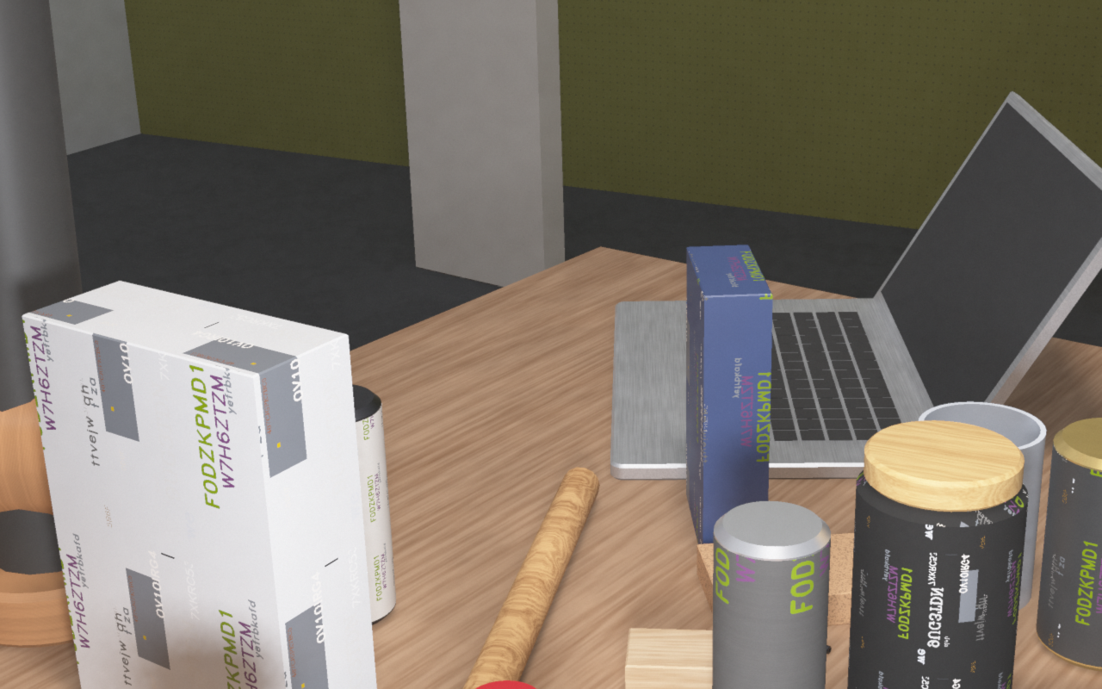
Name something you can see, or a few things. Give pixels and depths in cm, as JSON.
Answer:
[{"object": "laptop", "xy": [903, 338], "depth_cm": 123.9}, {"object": "jar", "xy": [937, 559], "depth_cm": 71.1}]

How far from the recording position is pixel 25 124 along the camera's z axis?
821mm

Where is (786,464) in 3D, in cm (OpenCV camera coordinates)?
(15.9, 8.1, 105.2)

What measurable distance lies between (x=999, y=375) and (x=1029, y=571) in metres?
0.184

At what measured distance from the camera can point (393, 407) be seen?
1.194 m

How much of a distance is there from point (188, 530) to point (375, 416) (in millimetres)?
152

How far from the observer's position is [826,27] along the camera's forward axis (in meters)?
3.775

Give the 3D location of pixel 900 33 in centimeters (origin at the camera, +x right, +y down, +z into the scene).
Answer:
(82.9, -73.7, 368.7)

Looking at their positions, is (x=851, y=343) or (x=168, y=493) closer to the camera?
(x=168, y=493)

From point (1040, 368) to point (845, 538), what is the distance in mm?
378

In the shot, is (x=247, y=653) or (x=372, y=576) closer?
(x=247, y=653)

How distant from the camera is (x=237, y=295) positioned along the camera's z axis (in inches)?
137.79

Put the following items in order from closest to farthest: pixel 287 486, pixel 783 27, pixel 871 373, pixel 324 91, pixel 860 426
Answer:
pixel 287 486, pixel 860 426, pixel 871 373, pixel 783 27, pixel 324 91

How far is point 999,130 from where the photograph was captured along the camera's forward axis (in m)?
1.269

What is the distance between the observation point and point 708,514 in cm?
93.5

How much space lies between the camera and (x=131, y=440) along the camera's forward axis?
735 millimetres

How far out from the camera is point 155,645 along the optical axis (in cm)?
77.7

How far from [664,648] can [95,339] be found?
31.9 cm
